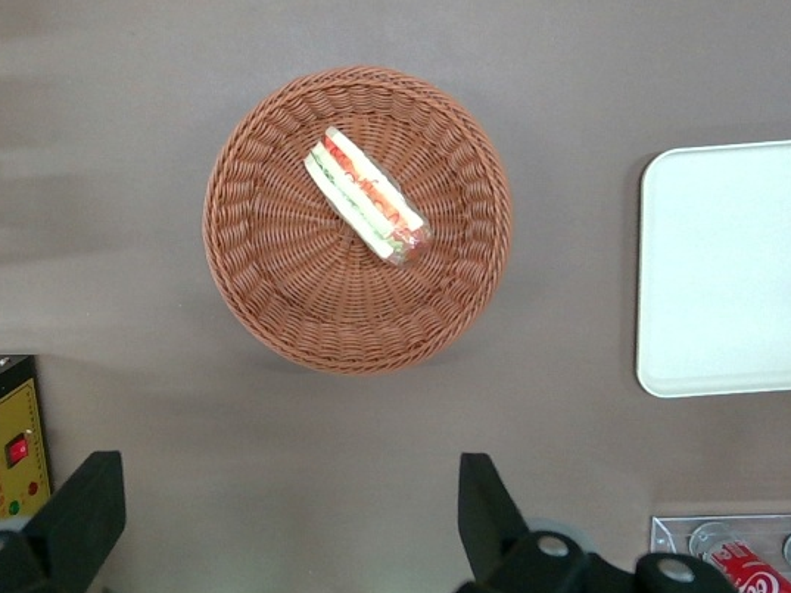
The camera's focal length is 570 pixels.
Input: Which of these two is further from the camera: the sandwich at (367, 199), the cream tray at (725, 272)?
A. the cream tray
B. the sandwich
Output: A.
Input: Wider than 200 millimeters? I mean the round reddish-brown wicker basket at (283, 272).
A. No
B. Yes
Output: B.
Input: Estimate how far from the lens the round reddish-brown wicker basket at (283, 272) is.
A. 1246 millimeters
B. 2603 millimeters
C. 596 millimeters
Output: C.
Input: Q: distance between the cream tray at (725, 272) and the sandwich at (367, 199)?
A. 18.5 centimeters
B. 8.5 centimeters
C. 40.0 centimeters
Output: C.
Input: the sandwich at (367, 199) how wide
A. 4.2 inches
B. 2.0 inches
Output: B.
